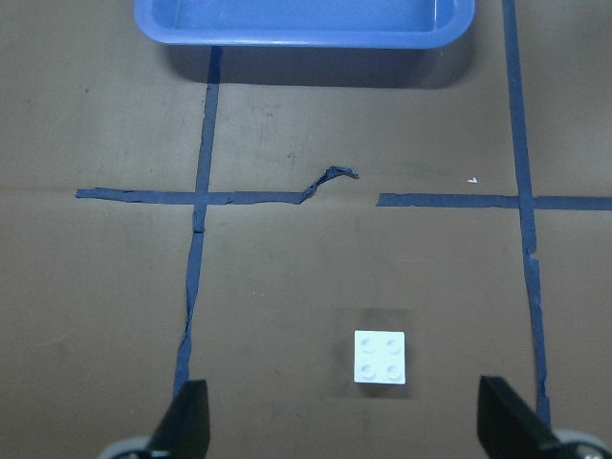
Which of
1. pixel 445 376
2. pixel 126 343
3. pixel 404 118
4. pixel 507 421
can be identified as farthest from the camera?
pixel 404 118

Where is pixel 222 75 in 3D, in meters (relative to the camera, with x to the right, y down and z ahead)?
(-0.071, -0.127, 0.367)

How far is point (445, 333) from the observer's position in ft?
0.99

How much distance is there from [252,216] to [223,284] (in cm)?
5.5

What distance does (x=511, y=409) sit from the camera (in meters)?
0.12

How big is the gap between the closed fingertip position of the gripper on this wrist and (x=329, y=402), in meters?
0.15

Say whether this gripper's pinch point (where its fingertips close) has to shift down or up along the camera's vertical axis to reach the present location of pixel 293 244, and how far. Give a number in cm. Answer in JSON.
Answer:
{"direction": "up", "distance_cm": 4.7}

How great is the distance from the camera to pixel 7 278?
0.34 m

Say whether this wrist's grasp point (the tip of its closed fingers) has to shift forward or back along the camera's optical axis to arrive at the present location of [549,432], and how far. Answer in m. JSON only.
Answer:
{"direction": "back", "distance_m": 0.049}

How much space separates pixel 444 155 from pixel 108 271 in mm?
266

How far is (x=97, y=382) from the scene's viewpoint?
1.031 ft

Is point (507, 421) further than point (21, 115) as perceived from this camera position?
No

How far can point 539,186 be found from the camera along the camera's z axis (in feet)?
1.05

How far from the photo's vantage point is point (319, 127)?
13.67 inches

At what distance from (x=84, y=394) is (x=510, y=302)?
0.994 ft

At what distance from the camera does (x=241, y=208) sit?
1.105ft

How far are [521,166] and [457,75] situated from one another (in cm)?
8.8

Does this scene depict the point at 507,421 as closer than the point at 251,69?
Yes

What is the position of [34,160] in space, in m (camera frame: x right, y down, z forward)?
(-0.224, -0.057, 0.364)

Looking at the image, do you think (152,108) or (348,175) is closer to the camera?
(348,175)

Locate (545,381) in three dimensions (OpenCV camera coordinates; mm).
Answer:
(155, 99, 289)

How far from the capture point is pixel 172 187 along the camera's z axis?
13.63 inches

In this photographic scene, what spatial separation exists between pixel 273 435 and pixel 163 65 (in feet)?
0.99

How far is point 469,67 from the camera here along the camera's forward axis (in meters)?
0.35

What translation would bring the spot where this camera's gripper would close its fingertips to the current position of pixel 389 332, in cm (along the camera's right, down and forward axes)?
(4.1, 0.9, 12.6)

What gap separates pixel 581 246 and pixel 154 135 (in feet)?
1.08

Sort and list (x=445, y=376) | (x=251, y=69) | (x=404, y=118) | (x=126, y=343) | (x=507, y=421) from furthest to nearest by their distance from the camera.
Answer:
(x=251, y=69) > (x=404, y=118) > (x=126, y=343) > (x=445, y=376) > (x=507, y=421)
